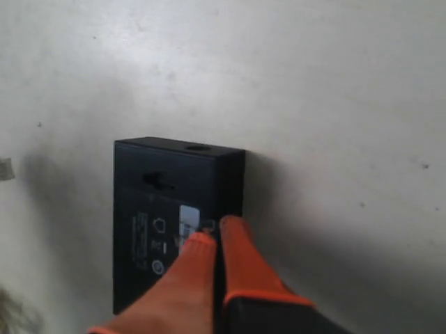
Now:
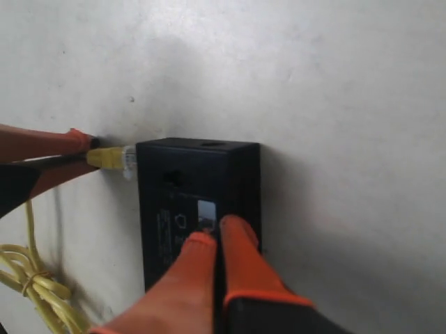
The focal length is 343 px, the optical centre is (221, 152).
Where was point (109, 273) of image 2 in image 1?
[30, 274]
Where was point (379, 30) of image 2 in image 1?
[213, 55]
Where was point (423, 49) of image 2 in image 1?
[240, 70]
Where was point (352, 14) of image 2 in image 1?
[196, 43]
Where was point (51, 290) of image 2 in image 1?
out of view
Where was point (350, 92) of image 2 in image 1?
[199, 102]
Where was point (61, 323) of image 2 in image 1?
out of view
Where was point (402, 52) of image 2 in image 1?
[228, 72]
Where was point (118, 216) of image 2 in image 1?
[35, 219]
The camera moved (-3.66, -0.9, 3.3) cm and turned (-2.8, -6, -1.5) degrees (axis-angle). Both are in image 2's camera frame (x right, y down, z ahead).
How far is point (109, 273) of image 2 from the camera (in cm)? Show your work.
In image 1: (30, 274)
Lens distortion: small
Corrected for the turn = (30, 274) rotated by (2.8, 6, 1.5) degrees = (74, 246)
Disparity in x = 74 - 109 = -35 px
Pixels from centre = 74 - 221 = -147 px
Depth = (focal length × move right - pixels from centre × move ahead) / disparity = (343 × (-3.66) - (-147) × 3.3) / (-35) = (-1255.38 - (-485.1)) / (-35) = -770.28 / (-35) = 22.0 cm
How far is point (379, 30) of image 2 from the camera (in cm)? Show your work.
In image 1: (213, 55)
Lens distortion: small
Corrected for the turn = (213, 55) rotated by (2.8, 6, 1.5) degrees = (252, 37)
Disparity in x = 252 - 379 = -127 px
Pixels from centre = 252 - 221 = 31 px
Depth = (focal length × move right - pixels from centre × move ahead) / disparity = (343 × (-3.66) - 31 × 3.3) / (-127) = (-1255.38 - 102.3) / (-127) = -1357.68 / (-127) = 10.7 cm
